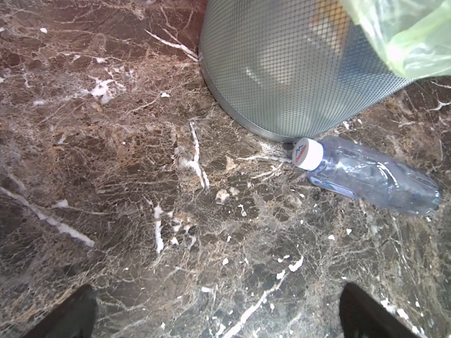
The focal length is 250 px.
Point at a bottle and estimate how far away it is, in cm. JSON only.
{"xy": [346, 168], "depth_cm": 26.2}
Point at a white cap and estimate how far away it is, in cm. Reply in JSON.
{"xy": [307, 155], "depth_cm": 26.4}
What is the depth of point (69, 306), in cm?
8.0
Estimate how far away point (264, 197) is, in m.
0.274
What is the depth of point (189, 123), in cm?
27.6
